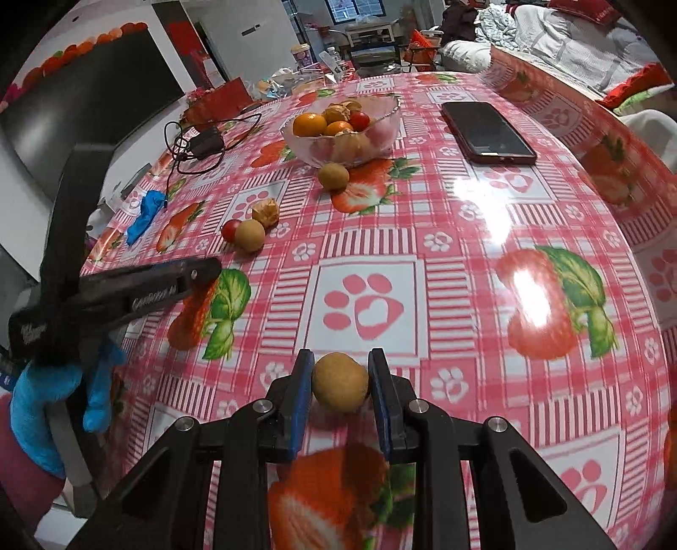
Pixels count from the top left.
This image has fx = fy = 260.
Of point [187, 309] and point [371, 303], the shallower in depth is point [371, 303].
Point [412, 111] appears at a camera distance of 11.4 in.
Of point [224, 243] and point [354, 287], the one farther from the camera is point [224, 243].
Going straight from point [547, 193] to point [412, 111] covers 8.8 in.
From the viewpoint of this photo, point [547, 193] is 6.3 in away.
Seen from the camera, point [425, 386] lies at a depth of 4.7 in.
